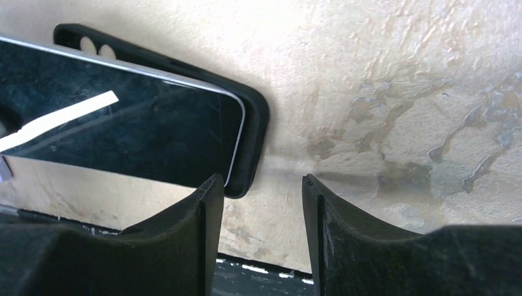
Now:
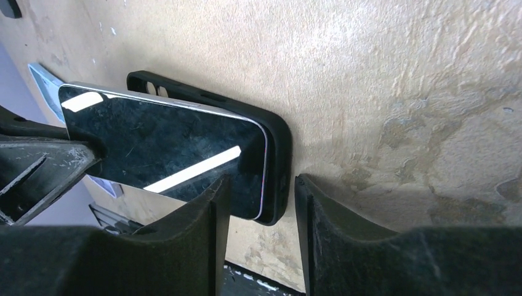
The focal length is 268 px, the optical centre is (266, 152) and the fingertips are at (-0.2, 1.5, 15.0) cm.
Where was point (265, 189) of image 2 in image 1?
[234, 163]
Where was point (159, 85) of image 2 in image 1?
[104, 43]
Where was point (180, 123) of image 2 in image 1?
[144, 92]
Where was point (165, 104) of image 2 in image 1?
[125, 70]
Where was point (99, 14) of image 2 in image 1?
out of view
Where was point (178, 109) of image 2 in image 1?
[143, 76]
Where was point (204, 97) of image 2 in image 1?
[174, 65]
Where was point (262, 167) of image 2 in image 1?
[235, 141]
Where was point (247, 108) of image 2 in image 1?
[224, 80]
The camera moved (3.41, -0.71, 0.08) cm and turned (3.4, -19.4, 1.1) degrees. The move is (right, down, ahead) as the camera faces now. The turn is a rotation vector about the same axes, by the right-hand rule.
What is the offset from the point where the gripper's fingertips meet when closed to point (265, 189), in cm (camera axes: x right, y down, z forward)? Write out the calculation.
Match in image 1: (234, 163)
Lens distortion: small
Corrected for the turn = (234, 163) rotated by (-3.4, 19.4, -1.1) degrees = (326, 179)
Shift in x = 326 - 265 = 61 px
Pixels from centre = 326 - 266 = 60 px
Depth = (focal length * move right - pixels from centre * move ahead) / shift = (268 * 3.41 - 60 * 0.08) / 61 = (913.88 - 4.8) / 61 = 909.08 / 61 = 14.9 cm
Right of the camera = (x - centre x) * depth / focal length = (265 - 266) * 14.9 / 268 = -0.1 cm
Down from the camera = (y - centre y) * depth / focal length = (189 - 152) * 14.9 / 268 = 2.1 cm
From the fingertips = (right, down, depth) - fingertips = (-0.1, 2.1, 14.9) - (-0.2, 1.5, 15.0) = (0.1, 0.6, -0.1) cm
Between the fingers? yes
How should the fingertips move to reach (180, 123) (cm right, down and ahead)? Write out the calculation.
Match in image 1: (144, 92)
Lens distortion: small
Corrected for the turn = (144, 92) rotated by (-3.4, 19.4, -1.1) degrees = (242, 114)
Shift in x = 242 - 180 = 62 px
Pixels from centre = 242 - 266 = -24 px
Depth = (focal length * move right - pixels from centre * move ahead) / shift = (268 * 3.41 - (-24) * 0.08) / 62 = (913.88 - (-1.92)) / 62 = 915.8 / 62 = 14.8 cm
Right of the camera = (x - centre x) * depth / focal length = (180 - 266) * 14.8 / 268 = -4.7 cm
Down from the camera = (y - centre y) * depth / focal length = (123 - 152) * 14.8 / 268 = -1.6 cm
From the fingertips = (right, down, depth) - fingertips = (-4.7, -1.6, 14.8) - (-0.2, 1.5, 15.0) = (-4.5, -3.1, -0.2) cm
Between the fingers? no
